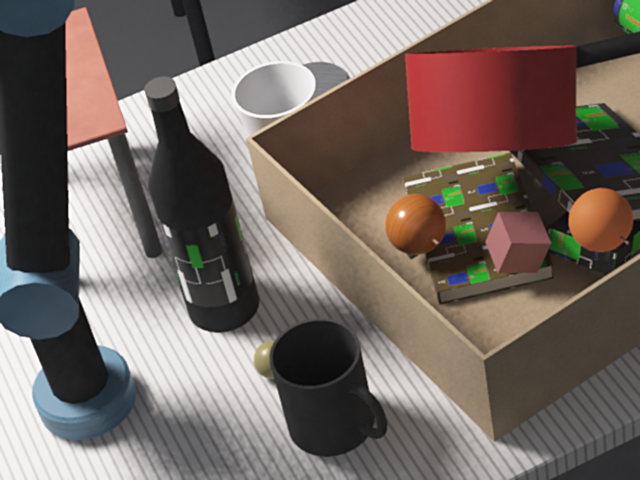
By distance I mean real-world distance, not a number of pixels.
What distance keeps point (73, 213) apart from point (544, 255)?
1.789 ft

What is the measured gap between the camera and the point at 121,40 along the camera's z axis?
3.18 m

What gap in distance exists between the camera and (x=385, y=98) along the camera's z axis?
183.9cm

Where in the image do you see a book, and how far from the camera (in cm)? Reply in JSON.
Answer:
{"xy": [472, 224], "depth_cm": 175.4}

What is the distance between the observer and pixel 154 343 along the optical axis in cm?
173.9

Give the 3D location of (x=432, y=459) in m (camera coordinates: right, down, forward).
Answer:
(0.105, 0.205, 1.582)

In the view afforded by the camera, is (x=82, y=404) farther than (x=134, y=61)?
No

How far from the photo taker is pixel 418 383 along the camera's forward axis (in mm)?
1648

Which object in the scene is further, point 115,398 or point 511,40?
point 511,40

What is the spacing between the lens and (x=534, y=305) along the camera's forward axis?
5.547 ft

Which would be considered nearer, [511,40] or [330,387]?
[330,387]

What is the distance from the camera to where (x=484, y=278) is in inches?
66.90

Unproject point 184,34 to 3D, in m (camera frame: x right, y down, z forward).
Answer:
(-0.253, -0.384, 3.161)

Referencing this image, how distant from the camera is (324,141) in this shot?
71.67 inches

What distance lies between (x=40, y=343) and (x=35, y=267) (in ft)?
0.35

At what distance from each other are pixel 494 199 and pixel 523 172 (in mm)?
69

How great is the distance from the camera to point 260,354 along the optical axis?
1.66m

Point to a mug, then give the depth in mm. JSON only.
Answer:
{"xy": [330, 405], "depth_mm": 1550}

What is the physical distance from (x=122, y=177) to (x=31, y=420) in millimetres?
264
